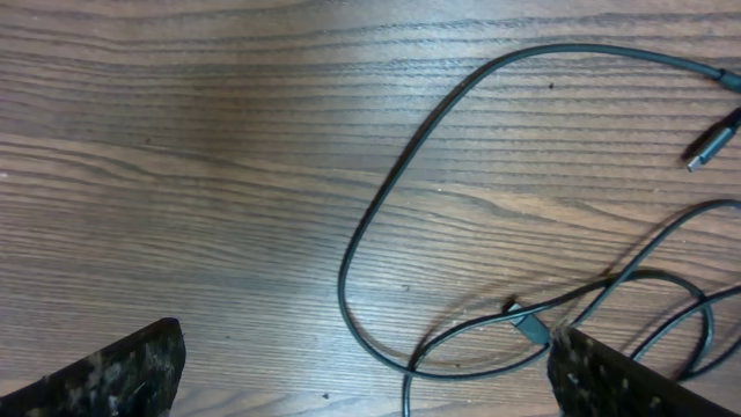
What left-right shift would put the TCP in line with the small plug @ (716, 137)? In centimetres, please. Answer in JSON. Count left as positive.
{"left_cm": -19.9}
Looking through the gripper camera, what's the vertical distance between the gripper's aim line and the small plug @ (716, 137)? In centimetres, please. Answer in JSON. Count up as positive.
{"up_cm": 1.5}
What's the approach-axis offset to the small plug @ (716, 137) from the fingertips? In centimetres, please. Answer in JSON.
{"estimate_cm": 14.1}
